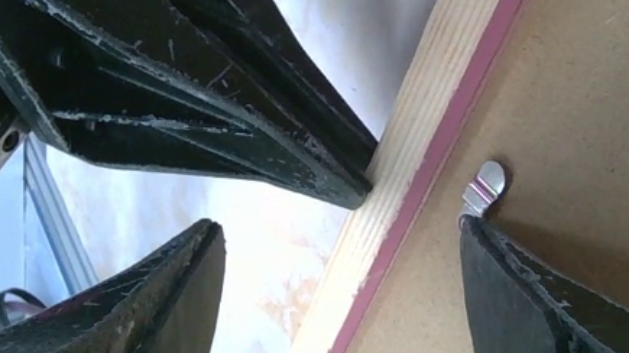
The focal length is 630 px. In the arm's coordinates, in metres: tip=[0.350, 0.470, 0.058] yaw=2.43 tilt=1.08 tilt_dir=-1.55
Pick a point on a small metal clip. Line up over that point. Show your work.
Small metal clip: pixel (488, 183)
Spot straight below the gripper: (404, 215)
Error right in the image ≈ 0.023 m
Error up in the image ≈ 0.012 m
Image right, in the arm's axes = (cos(yaw), sin(yaw)) = (cos(2.43), sin(2.43)) = (-0.757, 0.653)
Image up, in the arm's axes = (-sin(yaw), cos(yaw)) = (-0.653, -0.757)
Move = error right × image right + error up × image up = 0.023 × (-0.757, 0.653) + 0.012 × (-0.653, -0.757) = (-0.025, 0.006) m
Target = tip + move = (0.350, 0.470) + (-0.025, 0.006) = (0.325, 0.476) m
Length of the move = √((-0.025)² + 0.006²) = 0.026 m
Lined up already (within 0.02 m)? 0.026 ≥ 0.02, so no
